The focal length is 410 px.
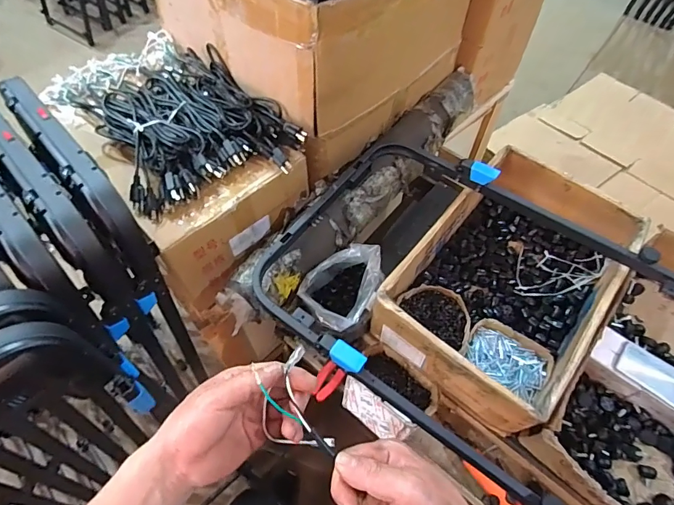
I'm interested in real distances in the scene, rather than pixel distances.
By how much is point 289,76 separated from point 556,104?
209.9 cm

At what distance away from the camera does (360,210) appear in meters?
0.889

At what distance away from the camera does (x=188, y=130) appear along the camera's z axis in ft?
2.760

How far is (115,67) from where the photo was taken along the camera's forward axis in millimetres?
996

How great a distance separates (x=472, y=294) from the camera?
94.7 centimetres

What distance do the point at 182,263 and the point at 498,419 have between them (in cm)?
65.0

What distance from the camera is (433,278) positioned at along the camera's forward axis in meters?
0.954

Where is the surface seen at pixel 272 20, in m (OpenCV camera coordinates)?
(-0.111, -0.398, 0.702)

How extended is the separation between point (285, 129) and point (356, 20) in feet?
0.765

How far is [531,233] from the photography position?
40.63 inches

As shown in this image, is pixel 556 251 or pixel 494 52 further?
pixel 494 52

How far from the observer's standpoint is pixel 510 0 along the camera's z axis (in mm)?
1020

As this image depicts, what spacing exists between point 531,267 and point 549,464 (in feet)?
1.376

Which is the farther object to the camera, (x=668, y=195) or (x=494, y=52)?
(x=668, y=195)

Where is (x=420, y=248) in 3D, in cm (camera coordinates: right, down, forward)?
(16.8, -0.8, 82.6)

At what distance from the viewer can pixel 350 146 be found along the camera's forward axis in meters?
0.961

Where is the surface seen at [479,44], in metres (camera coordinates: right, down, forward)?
(0.377, -0.550, 1.078)

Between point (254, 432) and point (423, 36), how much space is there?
2.735 feet

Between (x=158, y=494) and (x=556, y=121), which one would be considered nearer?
(x=158, y=494)

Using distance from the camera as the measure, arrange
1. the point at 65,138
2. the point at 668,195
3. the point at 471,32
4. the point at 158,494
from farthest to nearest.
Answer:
1. the point at 668,195
2. the point at 471,32
3. the point at 65,138
4. the point at 158,494

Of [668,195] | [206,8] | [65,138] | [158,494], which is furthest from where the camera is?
[668,195]

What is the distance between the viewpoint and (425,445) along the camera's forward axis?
2.709 ft

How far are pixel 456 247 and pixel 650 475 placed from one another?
55.6cm
